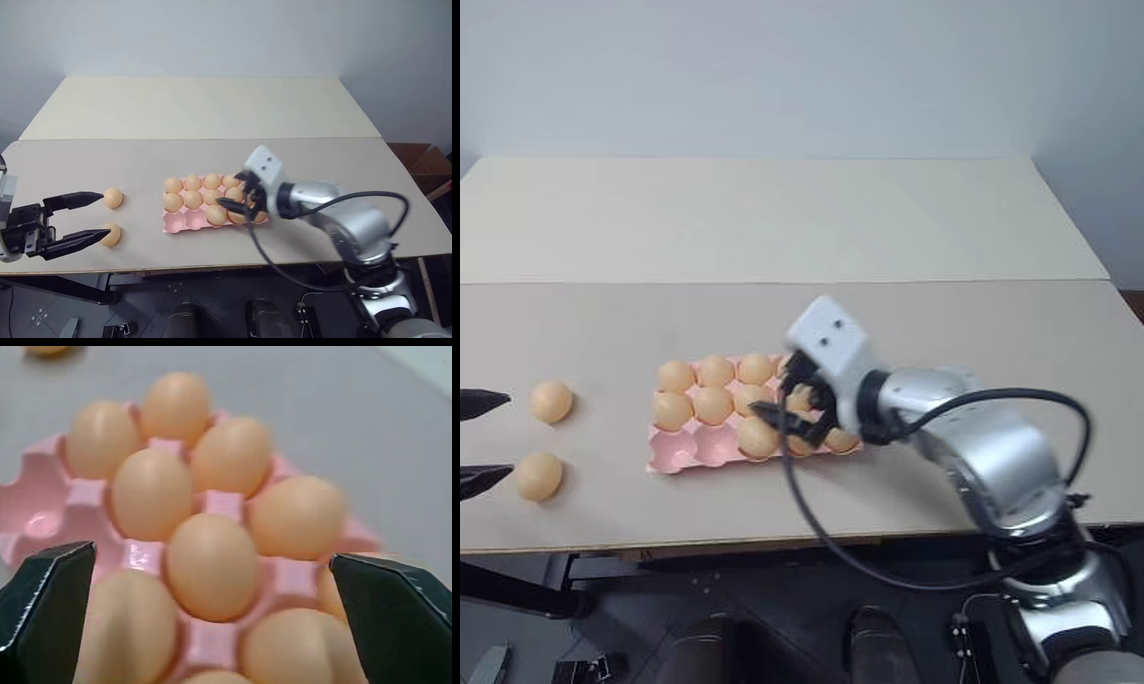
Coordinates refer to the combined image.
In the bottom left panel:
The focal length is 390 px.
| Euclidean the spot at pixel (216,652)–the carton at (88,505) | 8.9 cm |
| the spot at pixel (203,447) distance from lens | 19.6 cm |
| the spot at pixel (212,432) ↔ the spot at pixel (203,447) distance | 0.9 cm |
